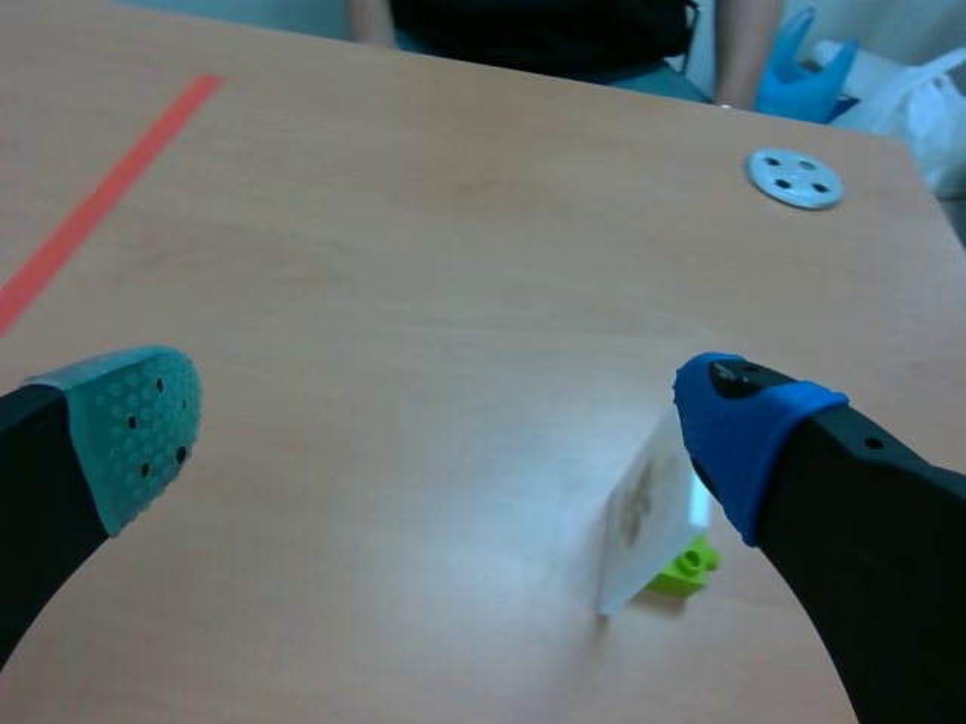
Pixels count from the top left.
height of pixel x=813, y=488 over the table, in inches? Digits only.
7.6
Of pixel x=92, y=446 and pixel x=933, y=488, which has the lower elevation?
pixel x=92, y=446
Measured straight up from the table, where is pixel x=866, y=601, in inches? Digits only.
7.5
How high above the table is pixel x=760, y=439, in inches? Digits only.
7.4
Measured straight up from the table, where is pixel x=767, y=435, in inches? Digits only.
7.5
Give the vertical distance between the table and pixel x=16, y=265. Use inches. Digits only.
0.0
